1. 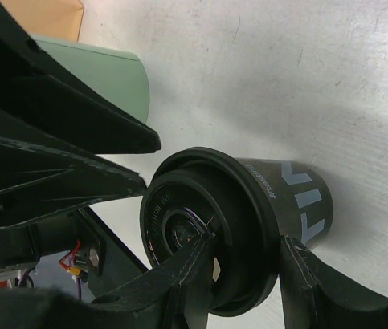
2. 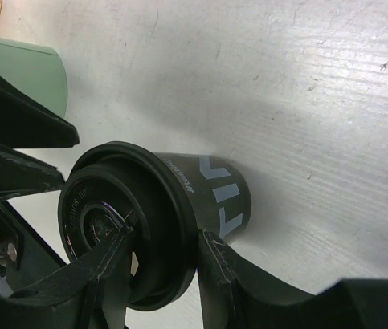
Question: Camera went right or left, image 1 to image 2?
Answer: right

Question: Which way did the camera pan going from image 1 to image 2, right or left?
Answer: right

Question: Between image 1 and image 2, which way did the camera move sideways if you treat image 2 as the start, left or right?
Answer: left

